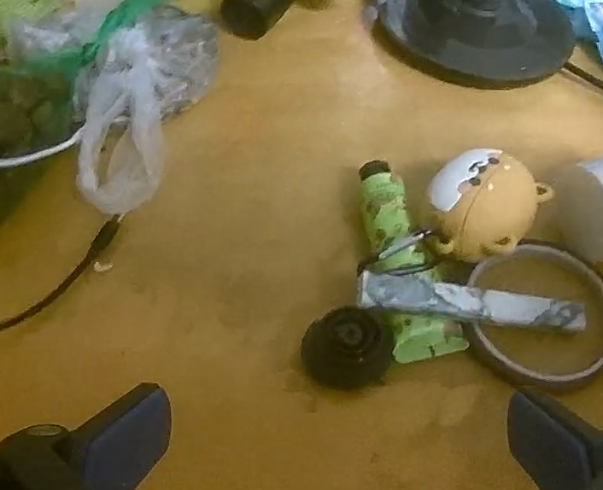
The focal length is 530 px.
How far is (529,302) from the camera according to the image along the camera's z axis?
0.205m

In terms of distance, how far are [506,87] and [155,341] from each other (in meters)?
0.251

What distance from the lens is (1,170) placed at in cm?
23.6

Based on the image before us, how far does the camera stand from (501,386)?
19.5 centimetres

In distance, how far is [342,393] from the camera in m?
0.193

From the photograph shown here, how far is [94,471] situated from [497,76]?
30.2 centimetres

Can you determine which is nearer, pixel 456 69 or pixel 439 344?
pixel 439 344

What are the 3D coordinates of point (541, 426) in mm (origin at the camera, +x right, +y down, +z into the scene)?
(51, 39, 101)

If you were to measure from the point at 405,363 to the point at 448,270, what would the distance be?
1.85 inches

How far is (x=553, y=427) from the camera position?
0.314 ft

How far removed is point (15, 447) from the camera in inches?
3.25

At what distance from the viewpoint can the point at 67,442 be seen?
0.293ft

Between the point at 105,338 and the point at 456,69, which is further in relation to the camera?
the point at 456,69

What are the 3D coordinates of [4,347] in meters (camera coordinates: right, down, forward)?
(-0.130, 0.043, 0.201)

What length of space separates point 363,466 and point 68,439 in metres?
0.118

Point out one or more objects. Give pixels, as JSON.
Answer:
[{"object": "green tube", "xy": [387, 210]}, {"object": "little black wheel-like cap", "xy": [348, 349]}]

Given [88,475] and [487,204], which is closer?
[88,475]

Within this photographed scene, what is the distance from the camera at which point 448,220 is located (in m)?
0.214
